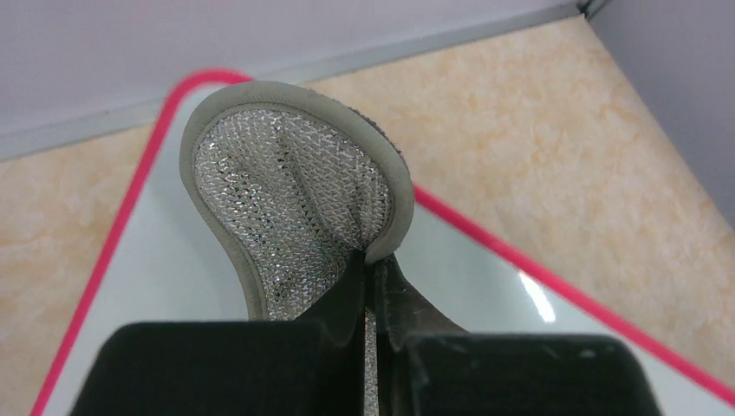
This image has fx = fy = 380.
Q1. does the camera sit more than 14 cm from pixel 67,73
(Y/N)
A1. Y.

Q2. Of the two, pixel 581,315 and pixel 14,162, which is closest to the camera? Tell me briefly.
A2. That would be pixel 14,162.

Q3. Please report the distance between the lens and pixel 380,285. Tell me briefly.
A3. I'd say 10.5 cm.

